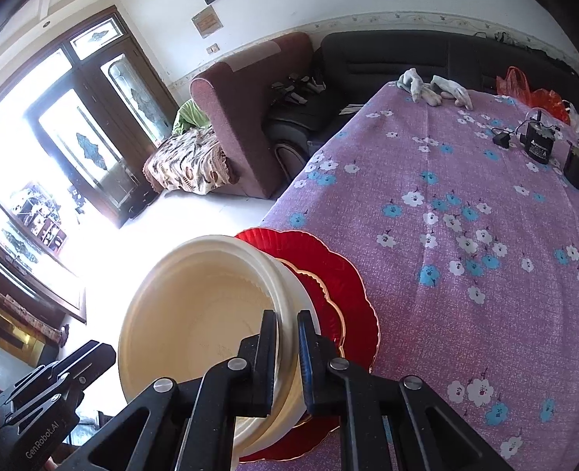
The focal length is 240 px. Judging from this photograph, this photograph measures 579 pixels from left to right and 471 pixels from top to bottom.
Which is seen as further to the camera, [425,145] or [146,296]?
[425,145]

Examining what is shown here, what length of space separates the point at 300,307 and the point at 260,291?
0.049 meters

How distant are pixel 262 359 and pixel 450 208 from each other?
0.269 metres

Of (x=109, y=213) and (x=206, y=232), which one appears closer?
(x=206, y=232)

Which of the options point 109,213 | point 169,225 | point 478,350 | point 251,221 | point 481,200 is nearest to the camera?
point 478,350

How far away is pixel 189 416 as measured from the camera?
0.058m

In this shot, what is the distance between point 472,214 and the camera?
0.224 metres

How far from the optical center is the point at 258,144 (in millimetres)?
1326

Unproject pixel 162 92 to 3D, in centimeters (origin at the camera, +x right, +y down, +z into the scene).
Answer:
(-162.7, -191.3, 240.2)

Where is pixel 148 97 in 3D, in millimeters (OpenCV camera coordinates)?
(-1754, -1806, 2285)

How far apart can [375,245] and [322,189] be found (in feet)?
0.358

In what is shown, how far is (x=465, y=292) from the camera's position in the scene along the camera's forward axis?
175 mm

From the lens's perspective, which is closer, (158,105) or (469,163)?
(469,163)

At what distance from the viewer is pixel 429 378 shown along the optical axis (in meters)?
0.145

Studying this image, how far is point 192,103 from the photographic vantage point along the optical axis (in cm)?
203.2

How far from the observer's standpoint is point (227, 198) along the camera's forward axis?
1.821 meters

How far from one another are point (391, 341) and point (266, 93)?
137.8cm

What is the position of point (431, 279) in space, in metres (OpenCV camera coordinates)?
(0.137, 0.039, 0.199)

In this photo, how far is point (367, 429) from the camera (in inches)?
1.75

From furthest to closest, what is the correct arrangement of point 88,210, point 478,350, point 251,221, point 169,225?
point 88,210 > point 169,225 > point 251,221 > point 478,350

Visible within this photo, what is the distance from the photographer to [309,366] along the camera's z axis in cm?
7.5

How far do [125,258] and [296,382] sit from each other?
94.58 inches

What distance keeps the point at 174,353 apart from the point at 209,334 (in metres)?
0.037
